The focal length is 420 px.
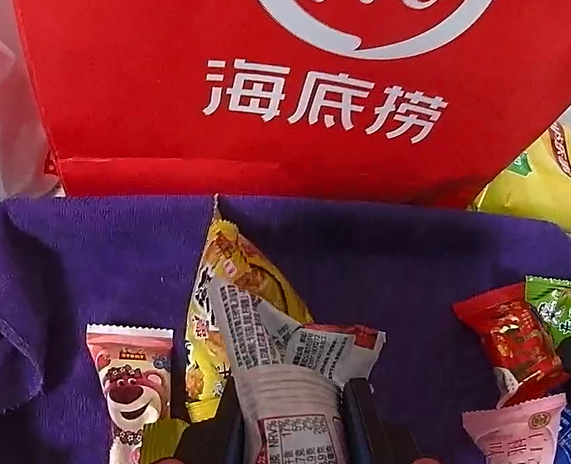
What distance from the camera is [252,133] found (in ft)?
0.549

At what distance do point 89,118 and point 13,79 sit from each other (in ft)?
0.235

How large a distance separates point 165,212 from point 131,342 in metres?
0.058

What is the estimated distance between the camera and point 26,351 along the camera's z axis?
138 mm

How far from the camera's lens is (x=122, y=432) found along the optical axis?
0.432 feet

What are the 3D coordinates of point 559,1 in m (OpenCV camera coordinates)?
(0.097, -0.088, 0.111)

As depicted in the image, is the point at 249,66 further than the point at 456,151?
No

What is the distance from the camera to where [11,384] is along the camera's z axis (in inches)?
5.15

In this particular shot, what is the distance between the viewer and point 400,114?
0.162 meters

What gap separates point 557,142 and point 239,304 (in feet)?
0.984

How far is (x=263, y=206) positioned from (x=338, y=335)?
0.289 ft

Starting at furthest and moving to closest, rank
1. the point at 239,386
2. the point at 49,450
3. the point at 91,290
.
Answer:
the point at 91,290, the point at 49,450, the point at 239,386

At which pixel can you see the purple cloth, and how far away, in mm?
(85, 281), 179 mm

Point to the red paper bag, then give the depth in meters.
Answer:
(337,2), 0.120 meters

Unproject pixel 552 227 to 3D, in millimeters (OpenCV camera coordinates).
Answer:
(173, -8, 233)

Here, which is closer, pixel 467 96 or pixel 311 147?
pixel 467 96

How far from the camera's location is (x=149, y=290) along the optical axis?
0.187m

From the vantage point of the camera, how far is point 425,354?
0.200 m

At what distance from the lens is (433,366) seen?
0.198 metres
